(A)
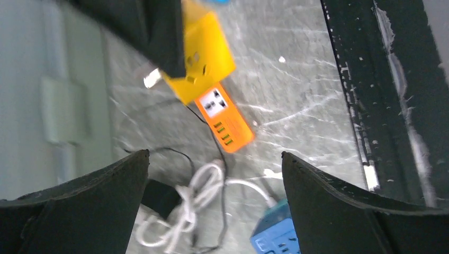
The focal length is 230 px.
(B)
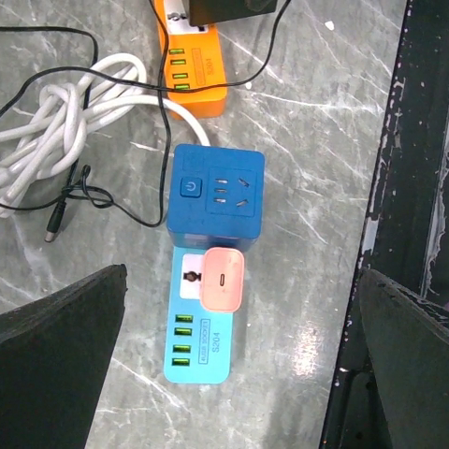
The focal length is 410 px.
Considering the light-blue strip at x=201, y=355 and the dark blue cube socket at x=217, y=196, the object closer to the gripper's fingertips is the dark blue cube socket.
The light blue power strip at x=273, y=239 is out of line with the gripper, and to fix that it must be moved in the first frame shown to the left.
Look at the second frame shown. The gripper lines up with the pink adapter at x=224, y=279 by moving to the left.
